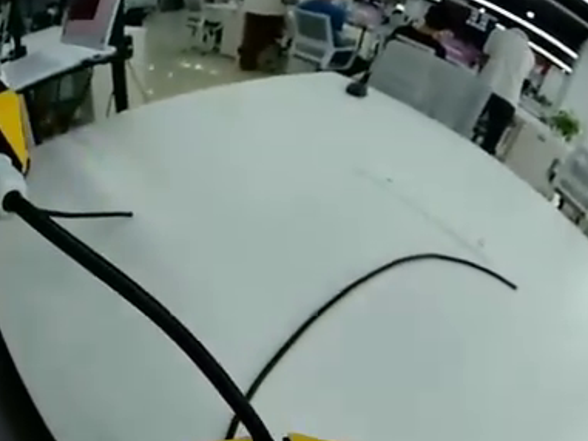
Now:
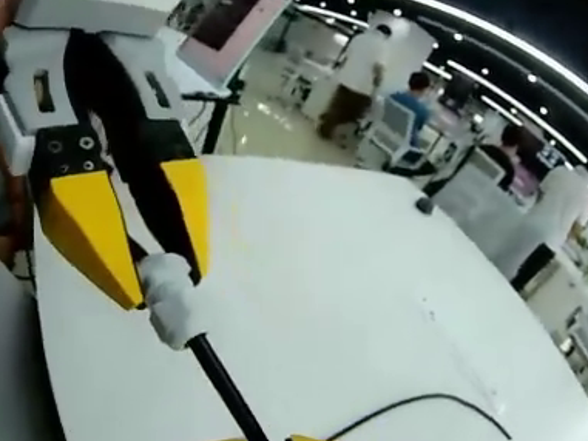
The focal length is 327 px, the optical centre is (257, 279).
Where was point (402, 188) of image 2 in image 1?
[328, 81]
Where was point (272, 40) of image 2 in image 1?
[170, 0]
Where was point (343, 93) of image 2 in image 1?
[252, 20]
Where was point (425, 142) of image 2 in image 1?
[350, 40]
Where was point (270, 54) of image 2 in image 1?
[173, 13]
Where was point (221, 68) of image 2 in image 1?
[99, 32]
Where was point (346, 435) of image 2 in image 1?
[320, 321]
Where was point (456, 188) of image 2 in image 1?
[385, 67]
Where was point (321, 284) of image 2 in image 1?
[255, 184]
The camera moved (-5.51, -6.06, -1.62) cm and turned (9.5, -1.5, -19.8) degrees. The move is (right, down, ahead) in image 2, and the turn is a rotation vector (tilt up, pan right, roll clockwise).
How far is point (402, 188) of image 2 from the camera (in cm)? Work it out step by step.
Same point in image 1: (328, 81)
Lens distortion: too large to triangulate
Depth ≈ 102.4 cm
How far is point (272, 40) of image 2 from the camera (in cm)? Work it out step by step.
Same point in image 1: (170, 0)
Lens distortion: too large to triangulate
Depth ≈ 461.2 cm
